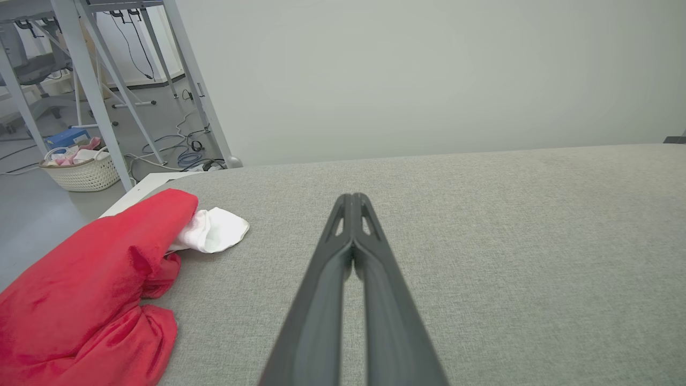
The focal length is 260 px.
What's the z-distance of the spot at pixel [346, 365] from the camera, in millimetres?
202 mm, roughly.
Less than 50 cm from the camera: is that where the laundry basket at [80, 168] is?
No.
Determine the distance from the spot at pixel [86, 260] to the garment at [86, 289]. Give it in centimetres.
Looks like 5.6 cm.
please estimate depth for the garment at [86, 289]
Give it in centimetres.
The depth is 20.8 cm.
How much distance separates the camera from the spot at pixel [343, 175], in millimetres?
I'd estimate 423 mm.
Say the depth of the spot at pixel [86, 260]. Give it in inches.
Estimated at 9.7 in.
